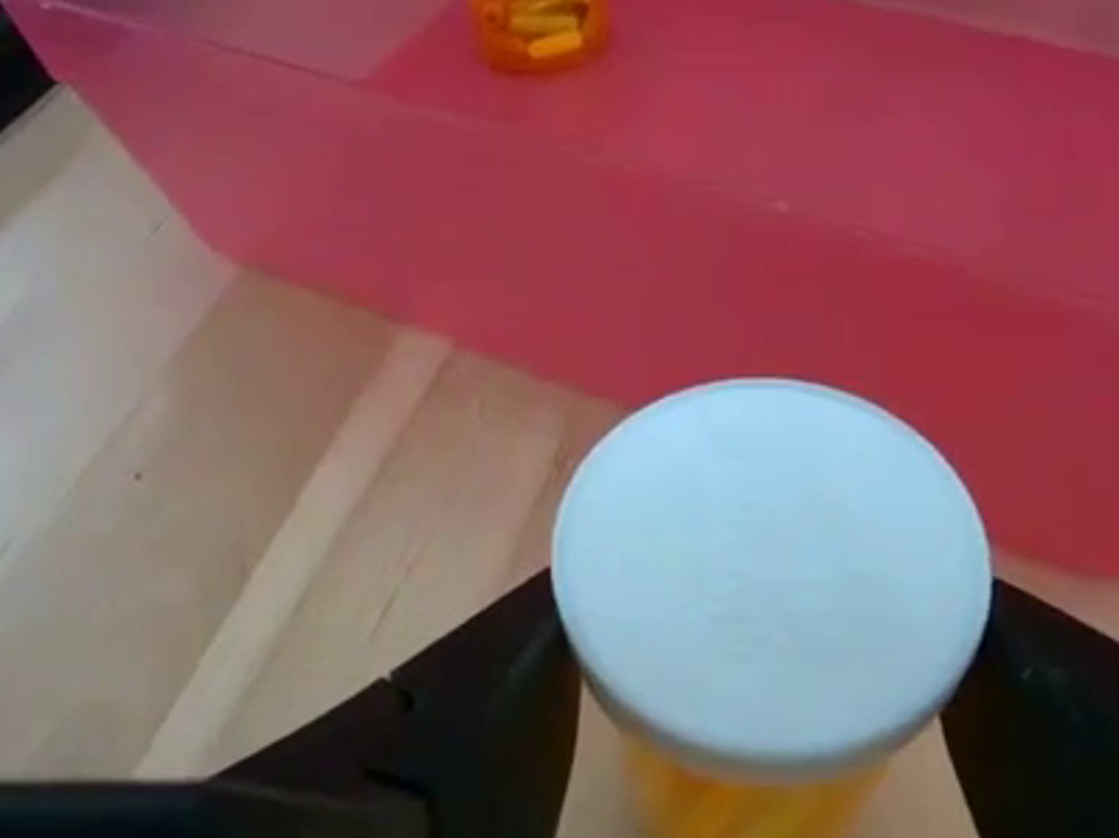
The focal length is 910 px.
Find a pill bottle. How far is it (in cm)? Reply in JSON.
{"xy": [771, 580], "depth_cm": 9.7}
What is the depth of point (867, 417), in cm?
10.8
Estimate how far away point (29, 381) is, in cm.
20.7
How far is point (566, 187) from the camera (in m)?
0.143
